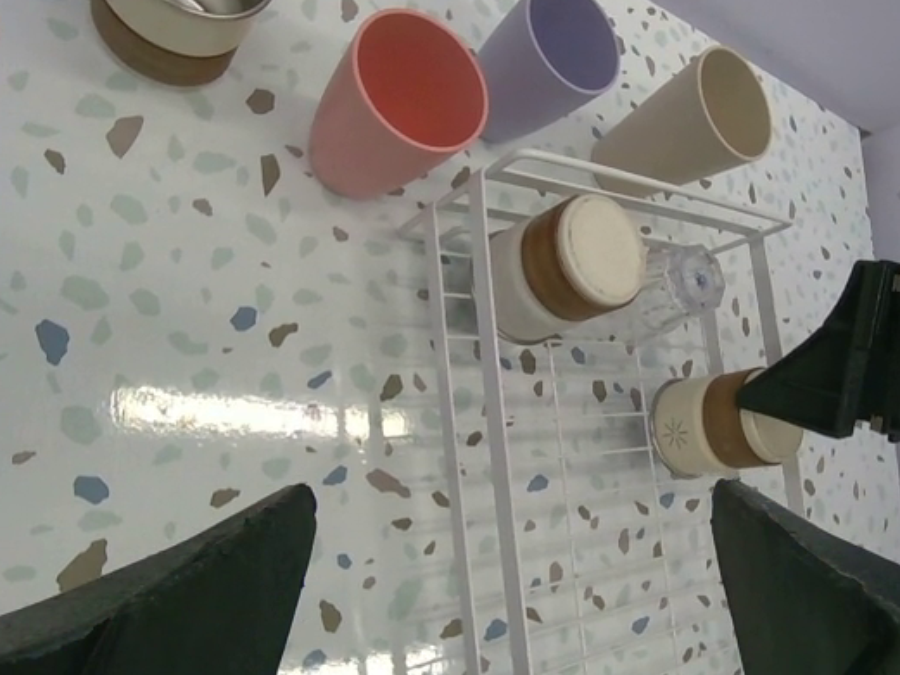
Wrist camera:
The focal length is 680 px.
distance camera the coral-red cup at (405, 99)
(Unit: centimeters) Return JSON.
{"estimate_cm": 39.7}
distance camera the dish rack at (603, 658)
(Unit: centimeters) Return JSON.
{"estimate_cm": 49.7}
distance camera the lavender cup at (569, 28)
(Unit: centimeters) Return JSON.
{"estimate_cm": 45.8}
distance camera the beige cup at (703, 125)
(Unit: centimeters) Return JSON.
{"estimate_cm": 46.8}
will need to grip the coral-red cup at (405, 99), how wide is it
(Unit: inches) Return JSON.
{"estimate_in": 2.9}
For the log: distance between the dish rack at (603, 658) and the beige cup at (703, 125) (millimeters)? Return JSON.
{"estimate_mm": 391}
